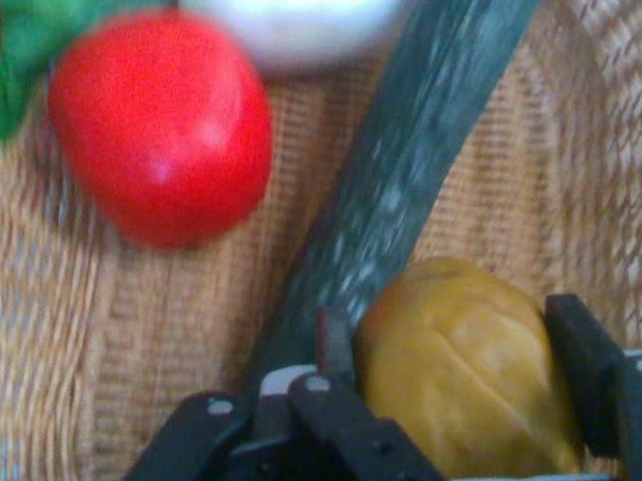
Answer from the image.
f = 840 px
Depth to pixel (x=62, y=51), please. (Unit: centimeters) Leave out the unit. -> 29.2
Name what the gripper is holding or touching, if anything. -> A rounded yellow-brown item, between its fingers
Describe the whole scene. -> A woven tan basket holds a red tomato-like item, a long dark green cucumber-like item and a rounded yellow-brown item. Part of a white object and some green leaves show at the top edge. Black gripper fingers reach in from the bottom, on either side of the yellow-brown item.
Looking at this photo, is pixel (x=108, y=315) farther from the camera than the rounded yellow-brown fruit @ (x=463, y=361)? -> Yes
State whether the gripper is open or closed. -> The gripper is open, with its fingers spread apart on either side of an object.
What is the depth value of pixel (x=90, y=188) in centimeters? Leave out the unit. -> 27.1
